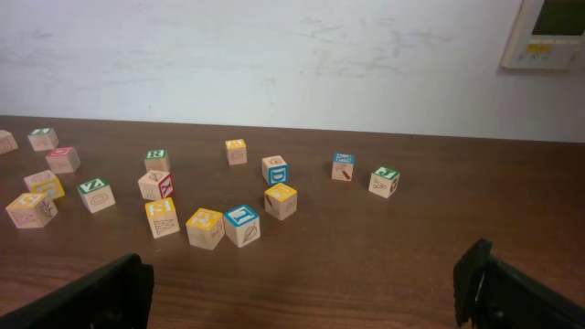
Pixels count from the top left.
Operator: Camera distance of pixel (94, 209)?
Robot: 387mm.
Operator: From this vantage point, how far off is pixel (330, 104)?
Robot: 616mm.
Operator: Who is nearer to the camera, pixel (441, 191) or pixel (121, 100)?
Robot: Pixel (441, 191).
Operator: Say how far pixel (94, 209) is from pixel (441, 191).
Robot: 488mm.
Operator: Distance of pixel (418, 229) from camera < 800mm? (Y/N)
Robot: Y.
